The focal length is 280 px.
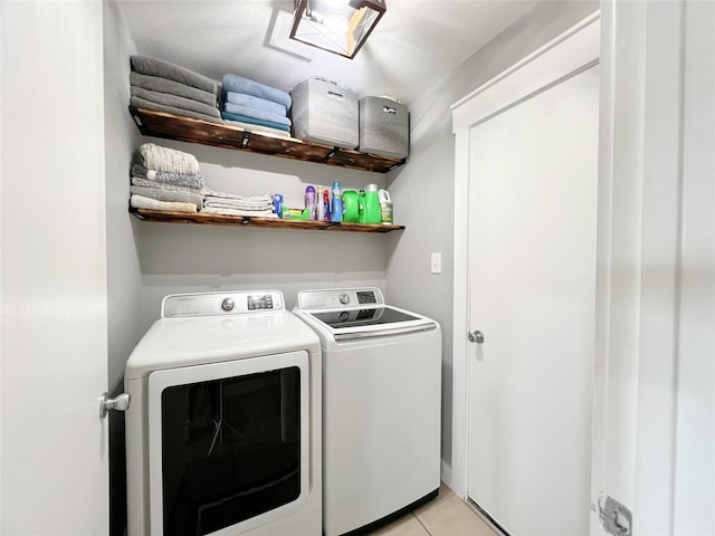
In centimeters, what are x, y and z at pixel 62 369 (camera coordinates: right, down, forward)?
(-55, 19, 52)

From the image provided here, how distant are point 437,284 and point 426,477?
3.55 feet

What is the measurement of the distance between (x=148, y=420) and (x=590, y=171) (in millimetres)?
1839

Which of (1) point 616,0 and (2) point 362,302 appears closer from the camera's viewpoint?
(1) point 616,0

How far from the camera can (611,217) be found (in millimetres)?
400

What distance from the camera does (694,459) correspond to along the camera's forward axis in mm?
330

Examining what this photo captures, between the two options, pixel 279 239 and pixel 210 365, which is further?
pixel 279 239

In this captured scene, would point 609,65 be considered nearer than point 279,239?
Yes

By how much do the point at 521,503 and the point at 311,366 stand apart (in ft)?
3.80

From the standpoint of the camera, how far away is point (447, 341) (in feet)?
5.61

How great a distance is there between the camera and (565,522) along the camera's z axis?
1129 mm

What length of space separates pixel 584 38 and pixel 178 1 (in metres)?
1.65

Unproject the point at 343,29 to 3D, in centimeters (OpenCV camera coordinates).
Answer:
(-6, -110, 128)

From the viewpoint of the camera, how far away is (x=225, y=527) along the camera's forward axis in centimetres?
111

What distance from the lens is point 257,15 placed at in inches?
50.1

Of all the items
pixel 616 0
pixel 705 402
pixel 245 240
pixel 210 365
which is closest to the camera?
pixel 705 402

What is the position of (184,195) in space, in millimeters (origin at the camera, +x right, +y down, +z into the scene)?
(-920, -384, 1488)

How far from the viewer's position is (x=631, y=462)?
0.38 m

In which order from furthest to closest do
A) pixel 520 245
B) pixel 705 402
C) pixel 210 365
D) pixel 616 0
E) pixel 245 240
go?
1. pixel 245 240
2. pixel 520 245
3. pixel 210 365
4. pixel 616 0
5. pixel 705 402

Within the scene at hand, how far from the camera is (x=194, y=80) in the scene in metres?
1.49

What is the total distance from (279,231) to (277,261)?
22 centimetres

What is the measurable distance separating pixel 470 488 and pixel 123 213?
7.39 feet

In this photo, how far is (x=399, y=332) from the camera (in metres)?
1.44
